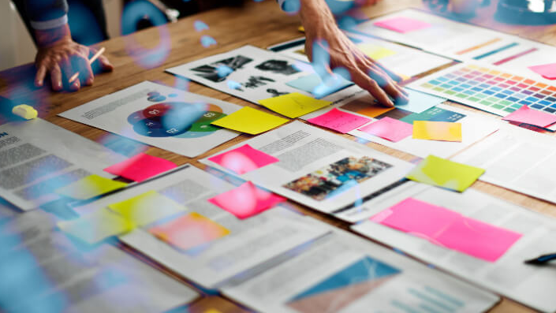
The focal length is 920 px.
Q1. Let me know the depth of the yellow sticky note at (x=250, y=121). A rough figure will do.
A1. 1182 millimeters

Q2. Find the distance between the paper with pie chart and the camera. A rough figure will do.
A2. 1191 millimeters

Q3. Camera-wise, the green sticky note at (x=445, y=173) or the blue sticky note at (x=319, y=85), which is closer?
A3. the green sticky note

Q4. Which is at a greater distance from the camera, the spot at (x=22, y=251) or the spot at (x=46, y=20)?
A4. the spot at (x=46, y=20)

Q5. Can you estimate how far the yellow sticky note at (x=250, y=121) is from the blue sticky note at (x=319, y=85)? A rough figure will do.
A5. 154 millimeters

